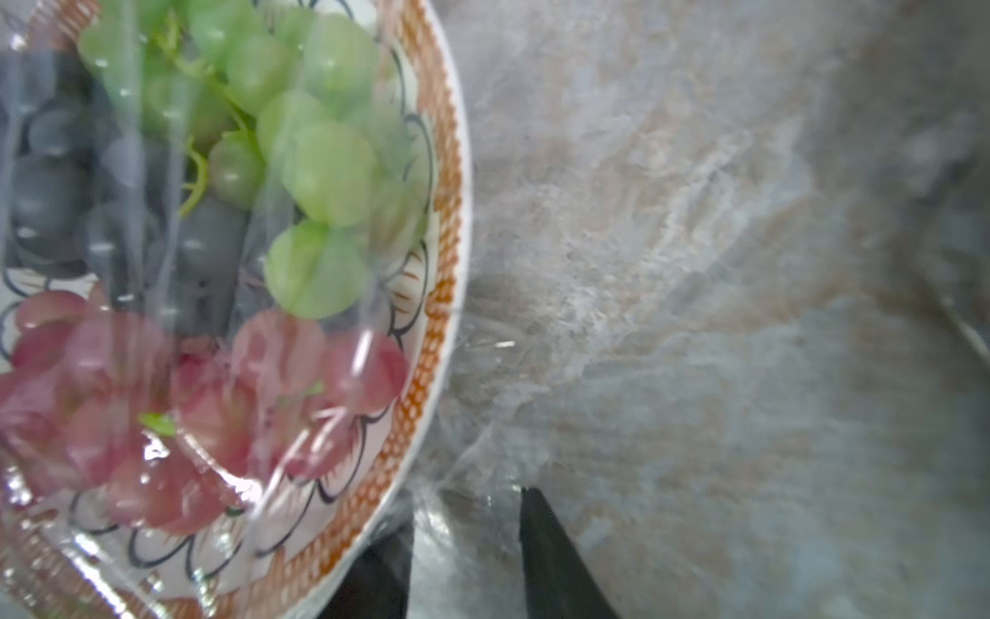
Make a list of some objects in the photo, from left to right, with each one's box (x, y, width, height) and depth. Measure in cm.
- green grape: [145, 72, 89, 76], 9.9 cm
- green grape: [208, 132, 57, 78], 9.3 cm
- green grape: [226, 33, 71, 83], 9.3 cm

